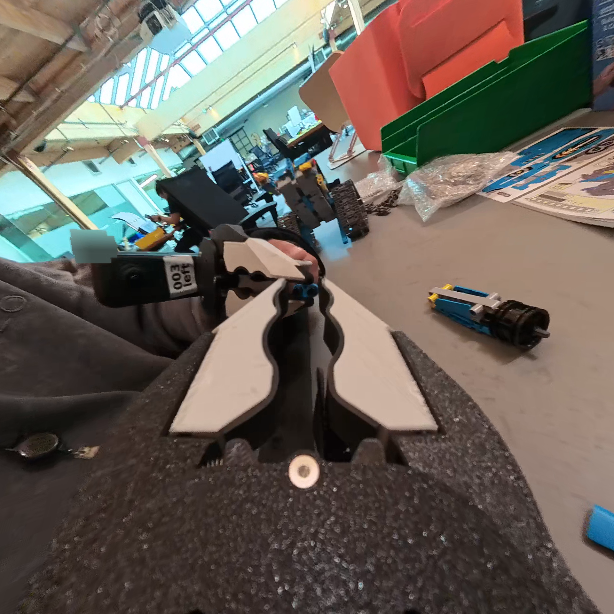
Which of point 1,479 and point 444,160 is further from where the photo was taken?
point 444,160

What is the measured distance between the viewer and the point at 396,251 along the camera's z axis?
1.191 ft

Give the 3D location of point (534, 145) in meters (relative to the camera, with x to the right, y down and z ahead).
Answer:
(0.349, -0.248, 0.395)

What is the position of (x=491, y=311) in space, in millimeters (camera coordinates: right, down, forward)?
(139, 4, 194)

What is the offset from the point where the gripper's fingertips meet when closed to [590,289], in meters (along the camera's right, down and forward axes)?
(0.213, 0.002, 0.041)

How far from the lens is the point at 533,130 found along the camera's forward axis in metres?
0.43

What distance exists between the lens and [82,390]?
0.24m

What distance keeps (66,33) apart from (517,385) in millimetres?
5894

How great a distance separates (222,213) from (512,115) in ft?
3.96

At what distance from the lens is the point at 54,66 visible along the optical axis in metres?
3.72

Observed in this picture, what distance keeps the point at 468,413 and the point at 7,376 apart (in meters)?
0.32

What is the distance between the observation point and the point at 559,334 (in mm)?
181

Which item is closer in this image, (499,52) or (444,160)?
(444,160)

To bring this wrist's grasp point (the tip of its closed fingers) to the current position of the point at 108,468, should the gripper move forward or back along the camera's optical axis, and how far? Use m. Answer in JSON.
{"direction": "back", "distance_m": 0.097}

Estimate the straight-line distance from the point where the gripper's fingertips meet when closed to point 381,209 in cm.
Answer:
39.5

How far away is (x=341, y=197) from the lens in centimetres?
44.1

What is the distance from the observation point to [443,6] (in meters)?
0.49

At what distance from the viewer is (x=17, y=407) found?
7.73 inches

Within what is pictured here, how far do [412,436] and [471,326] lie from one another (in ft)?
0.62

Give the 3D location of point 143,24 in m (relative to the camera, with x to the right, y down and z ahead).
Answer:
(-2.092, -3.601, 3.287)

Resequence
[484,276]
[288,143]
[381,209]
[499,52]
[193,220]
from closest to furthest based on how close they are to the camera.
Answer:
[484,276] < [381,209] < [499,52] < [193,220] < [288,143]

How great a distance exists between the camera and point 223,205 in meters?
1.37

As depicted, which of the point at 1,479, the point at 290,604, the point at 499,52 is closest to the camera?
the point at 290,604

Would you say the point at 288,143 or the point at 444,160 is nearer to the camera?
the point at 444,160

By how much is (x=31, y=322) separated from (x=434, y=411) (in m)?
0.34

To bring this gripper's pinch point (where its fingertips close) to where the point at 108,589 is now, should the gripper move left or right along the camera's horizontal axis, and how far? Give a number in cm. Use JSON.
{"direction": "left", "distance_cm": 2.9}

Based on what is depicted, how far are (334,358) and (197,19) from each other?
23.316ft
